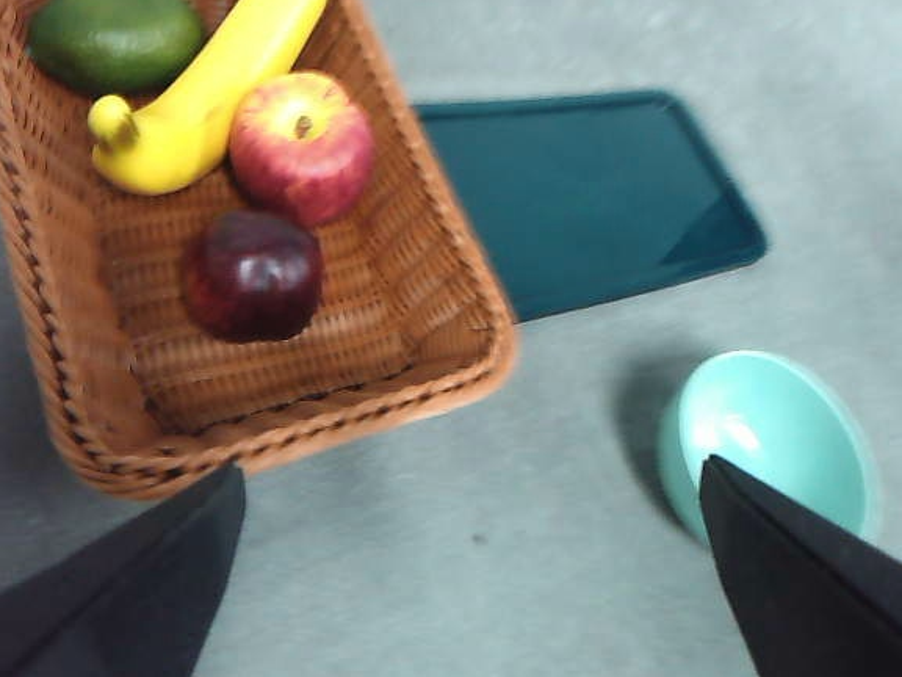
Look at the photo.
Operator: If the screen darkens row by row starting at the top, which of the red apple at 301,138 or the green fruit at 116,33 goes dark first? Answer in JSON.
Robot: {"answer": "the green fruit"}
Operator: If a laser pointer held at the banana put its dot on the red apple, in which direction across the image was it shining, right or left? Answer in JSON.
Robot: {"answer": "right"}
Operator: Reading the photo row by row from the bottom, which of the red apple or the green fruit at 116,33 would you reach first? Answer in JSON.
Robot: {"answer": "the red apple"}
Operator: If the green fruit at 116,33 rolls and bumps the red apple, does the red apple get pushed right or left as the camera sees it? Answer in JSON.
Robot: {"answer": "right"}
